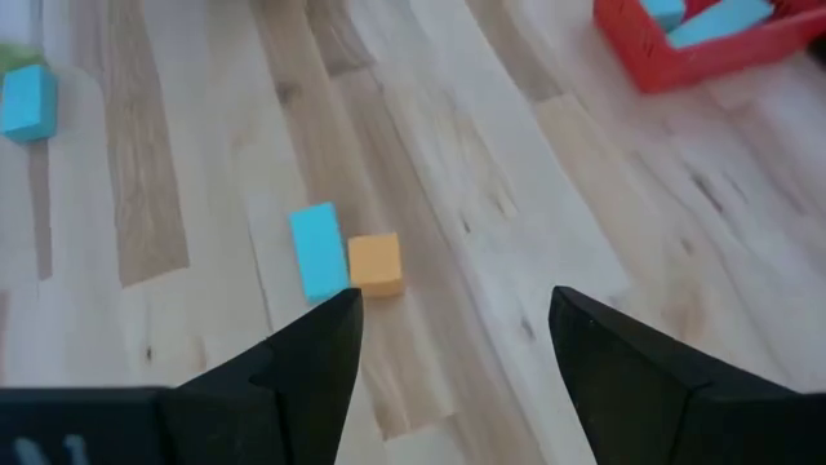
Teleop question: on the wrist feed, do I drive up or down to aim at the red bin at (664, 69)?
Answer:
up
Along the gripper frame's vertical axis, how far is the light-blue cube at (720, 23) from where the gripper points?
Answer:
0.096 meters up
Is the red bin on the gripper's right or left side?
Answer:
right
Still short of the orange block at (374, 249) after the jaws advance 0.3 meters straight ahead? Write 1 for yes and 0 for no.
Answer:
0
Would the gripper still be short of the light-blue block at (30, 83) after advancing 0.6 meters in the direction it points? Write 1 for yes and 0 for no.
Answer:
0
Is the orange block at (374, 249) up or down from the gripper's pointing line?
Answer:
down
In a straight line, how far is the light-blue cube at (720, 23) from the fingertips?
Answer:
0.345 meters
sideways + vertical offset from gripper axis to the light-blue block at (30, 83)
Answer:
0.314 meters to the left, then 0.054 meters up
